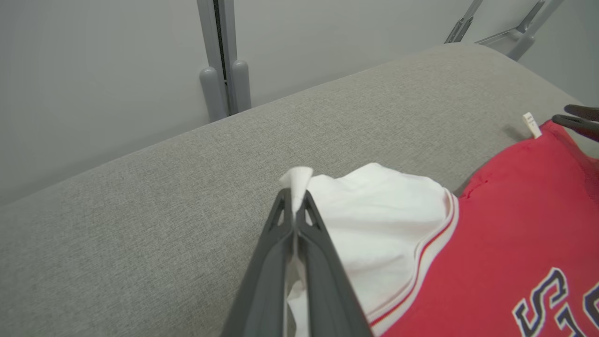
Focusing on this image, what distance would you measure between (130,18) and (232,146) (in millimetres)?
311

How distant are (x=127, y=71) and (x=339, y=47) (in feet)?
1.711

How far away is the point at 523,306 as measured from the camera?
163mm

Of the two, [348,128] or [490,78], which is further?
[490,78]

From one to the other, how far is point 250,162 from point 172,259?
10.0 centimetres

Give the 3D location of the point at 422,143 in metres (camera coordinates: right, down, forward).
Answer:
(0.139, -0.040, 0.255)

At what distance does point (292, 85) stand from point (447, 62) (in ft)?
1.273

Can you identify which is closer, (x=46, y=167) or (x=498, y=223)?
(x=498, y=223)

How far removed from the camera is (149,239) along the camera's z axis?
16.5cm

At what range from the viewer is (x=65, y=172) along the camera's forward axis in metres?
0.449

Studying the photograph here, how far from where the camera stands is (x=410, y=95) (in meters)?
0.313

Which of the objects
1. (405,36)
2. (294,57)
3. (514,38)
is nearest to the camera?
(294,57)

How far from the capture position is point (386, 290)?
0.486 ft

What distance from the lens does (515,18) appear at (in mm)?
1092

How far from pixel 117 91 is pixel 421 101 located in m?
0.507

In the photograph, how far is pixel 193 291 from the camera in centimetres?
14.8

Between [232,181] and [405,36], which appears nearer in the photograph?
[232,181]

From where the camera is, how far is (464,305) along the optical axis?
15.8 cm

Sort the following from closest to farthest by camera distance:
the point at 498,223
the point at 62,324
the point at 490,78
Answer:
the point at 62,324 < the point at 498,223 < the point at 490,78

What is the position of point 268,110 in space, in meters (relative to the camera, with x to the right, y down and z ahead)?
(-0.035, -0.079, 0.264)

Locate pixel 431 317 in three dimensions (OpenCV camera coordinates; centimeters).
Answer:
(9.1, 9.4, 15.3)

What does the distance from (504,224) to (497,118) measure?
19.1 cm

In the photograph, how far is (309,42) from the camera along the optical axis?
22.54 inches
